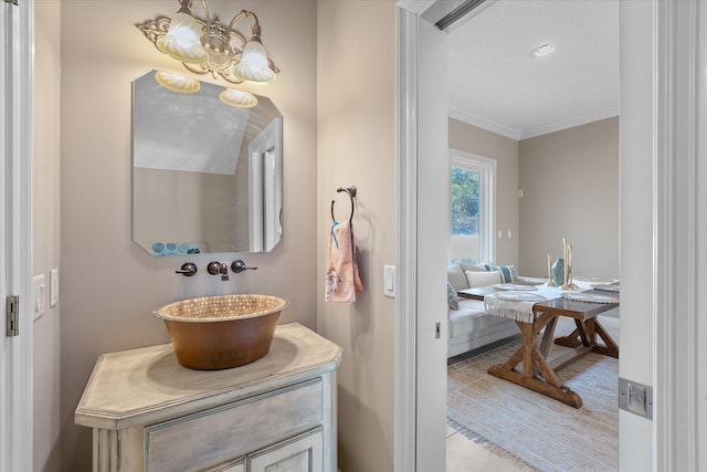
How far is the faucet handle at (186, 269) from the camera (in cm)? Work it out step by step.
Opposite edges: (175, 270), (197, 270)
Physical span ≈ 9.8 cm
Span in the image = 197 − 175 = 22 px
Focal length ≈ 320 px
Depth = focal length × physical span ÷ span in the image = 320 × 9.8 ÷ 22 = 142.5 cm
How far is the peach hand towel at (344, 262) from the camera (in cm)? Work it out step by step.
Opposite edges: (343, 221), (343, 302)
Physical span ≈ 35.5 cm
Span in the image = 302 − 221 = 81 px
Depth = focal length × physical span ÷ span in the image = 320 × 35.5 ÷ 81 = 140.2 cm
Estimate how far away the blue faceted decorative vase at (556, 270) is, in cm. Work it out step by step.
Opposite edges: (557, 257), (557, 287)
Physical span ≈ 30.2 cm
Span in the image = 287 − 257 = 30 px
Depth = focal length × physical span ÷ span in the image = 320 × 30.2 ÷ 30 = 322.1 cm
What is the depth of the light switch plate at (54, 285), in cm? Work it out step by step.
Opposite edges: (54, 268), (54, 306)
Physical span ≈ 13.1 cm
Span in the image = 306 − 268 = 38 px
Depth = focal length × physical span ÷ span in the image = 320 × 13.1 ÷ 38 = 110.3 cm
